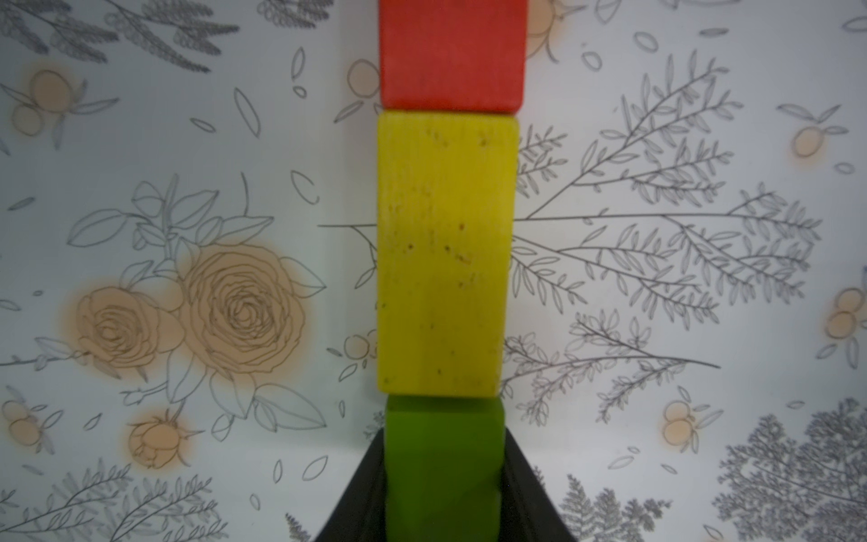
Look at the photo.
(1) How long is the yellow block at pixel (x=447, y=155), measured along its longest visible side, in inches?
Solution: 2.3 in
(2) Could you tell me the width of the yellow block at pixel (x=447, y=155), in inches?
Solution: 1.1 in
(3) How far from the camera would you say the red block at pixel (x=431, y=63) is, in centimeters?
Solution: 6.0 cm
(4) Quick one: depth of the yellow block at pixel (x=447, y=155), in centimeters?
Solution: 6.3 cm
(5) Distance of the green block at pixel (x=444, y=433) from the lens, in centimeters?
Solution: 7.3 cm
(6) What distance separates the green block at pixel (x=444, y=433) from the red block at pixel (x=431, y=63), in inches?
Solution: 3.0 in
